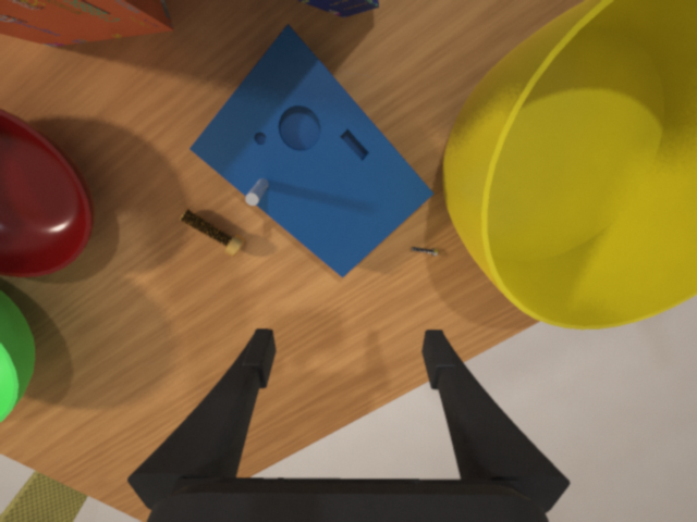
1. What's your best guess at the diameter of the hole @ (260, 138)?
~0.008 m.
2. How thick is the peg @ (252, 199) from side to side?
~0.007 m.
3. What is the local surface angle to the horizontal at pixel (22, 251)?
~51°.
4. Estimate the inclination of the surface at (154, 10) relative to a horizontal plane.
~90°.
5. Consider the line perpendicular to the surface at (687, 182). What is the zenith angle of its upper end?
~81°.
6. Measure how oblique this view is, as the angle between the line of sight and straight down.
~26°.
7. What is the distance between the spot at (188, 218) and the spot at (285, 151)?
~0.095 m.
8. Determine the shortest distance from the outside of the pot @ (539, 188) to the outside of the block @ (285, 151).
~0.011 m.
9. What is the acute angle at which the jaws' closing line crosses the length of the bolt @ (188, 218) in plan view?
~39°.
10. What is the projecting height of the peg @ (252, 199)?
~0.045 m.
